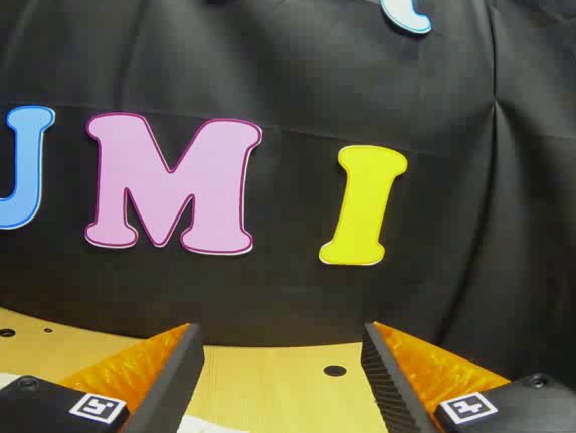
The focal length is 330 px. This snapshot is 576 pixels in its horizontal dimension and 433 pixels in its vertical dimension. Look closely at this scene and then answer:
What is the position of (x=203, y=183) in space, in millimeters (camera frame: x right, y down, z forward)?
(-184, -79, 681)

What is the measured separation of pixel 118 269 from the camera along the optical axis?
671 millimetres

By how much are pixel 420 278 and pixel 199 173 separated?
66.9 centimetres

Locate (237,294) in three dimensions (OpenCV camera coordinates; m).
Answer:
(-0.118, 0.213, 0.746)

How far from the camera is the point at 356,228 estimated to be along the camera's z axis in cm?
76.7

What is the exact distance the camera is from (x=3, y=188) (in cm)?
53.7

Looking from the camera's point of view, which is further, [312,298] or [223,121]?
[312,298]

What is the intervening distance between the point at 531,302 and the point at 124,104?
1152 mm

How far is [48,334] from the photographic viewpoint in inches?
24.68

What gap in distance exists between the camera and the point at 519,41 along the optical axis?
2.386 feet

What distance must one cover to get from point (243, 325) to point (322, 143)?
539 mm

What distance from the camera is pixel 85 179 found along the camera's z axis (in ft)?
1.990

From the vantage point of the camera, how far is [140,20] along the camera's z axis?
57.1 cm

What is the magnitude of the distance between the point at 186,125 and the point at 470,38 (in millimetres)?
967

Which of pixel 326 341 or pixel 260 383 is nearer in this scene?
pixel 260 383

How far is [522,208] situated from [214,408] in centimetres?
93.6

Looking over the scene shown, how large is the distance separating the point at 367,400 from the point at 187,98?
0.836 metres

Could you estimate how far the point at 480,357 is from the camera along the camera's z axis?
0.721 meters

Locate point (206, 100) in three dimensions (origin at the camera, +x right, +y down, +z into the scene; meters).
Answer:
(-0.180, -0.289, 0.652)

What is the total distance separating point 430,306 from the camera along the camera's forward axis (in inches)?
34.09

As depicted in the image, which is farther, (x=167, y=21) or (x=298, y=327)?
(x=298, y=327)
